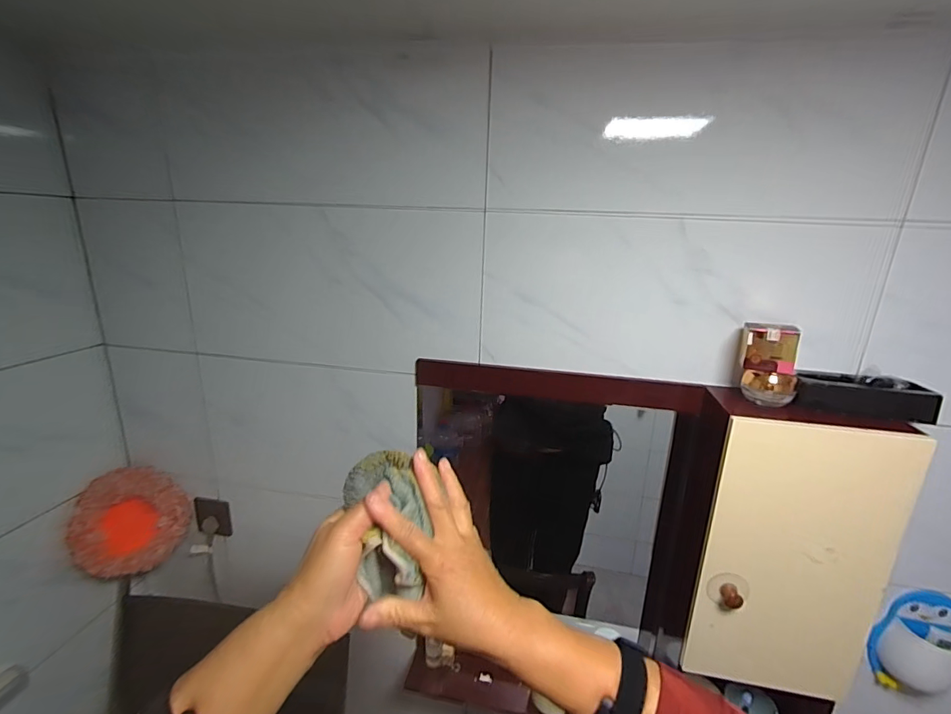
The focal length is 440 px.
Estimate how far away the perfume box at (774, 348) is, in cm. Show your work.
Edge pixels: (739, 348), (798, 348)
Actual size ≈ 8.3 cm
Size in pixels = 798 - 739 = 59 px
Distance = focal length * actual size / size in pixels = 440 * 8.3 / 59 = 61.9 cm
